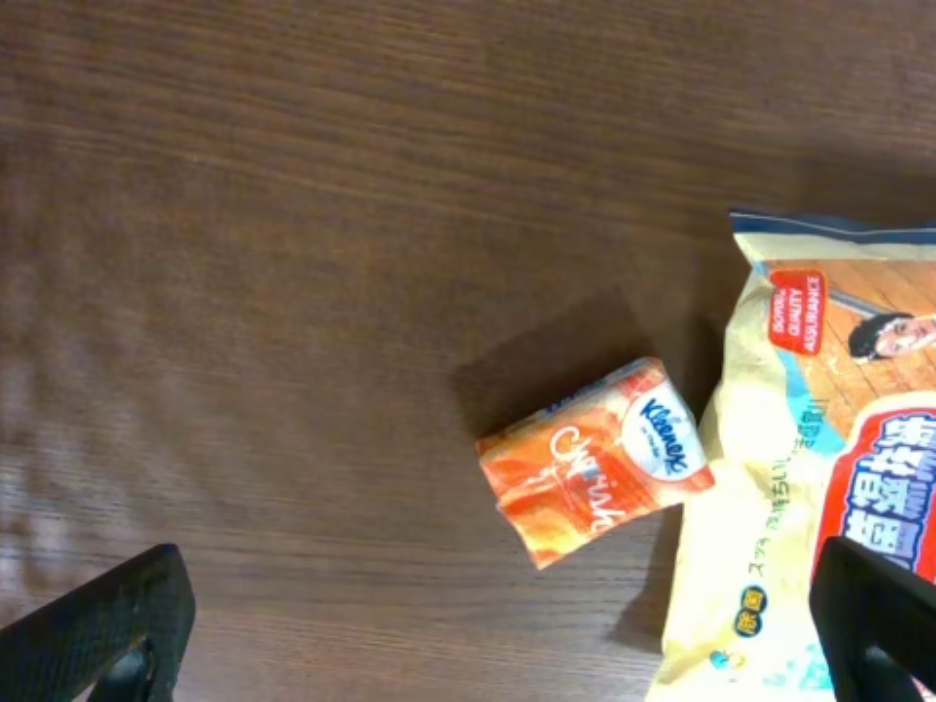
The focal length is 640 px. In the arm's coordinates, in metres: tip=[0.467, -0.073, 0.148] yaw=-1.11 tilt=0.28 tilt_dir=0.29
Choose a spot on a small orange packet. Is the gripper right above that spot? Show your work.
Small orange packet: pixel (597, 461)
Spot straight below the gripper: (484, 366)
Offset right in the image ≈ 0.040 m
Offset up in the image ≈ -0.029 m
Image right, in the arm's axes = (cos(yaw), sin(yaw)) = (cos(-1.11), sin(-1.11)) = (0.445, -0.896)
Image up, in the arm's axes = (-sin(yaw), cos(yaw)) = (0.896, 0.445)
Move = offset right * image right + offset up * image up = 0.040 * (0.445, -0.896) + (-0.029) * (0.896, 0.445) = (-0.008, -0.049) m
Goal = tip + move = (0.467, -0.073) + (-0.008, -0.049) = (0.459, -0.122) m
Length of the move = sqrt((-0.008)^2 + (-0.049)^2) = 0.050 m
Lined up (within 0.02 m)? 0.050 >= 0.02, so no
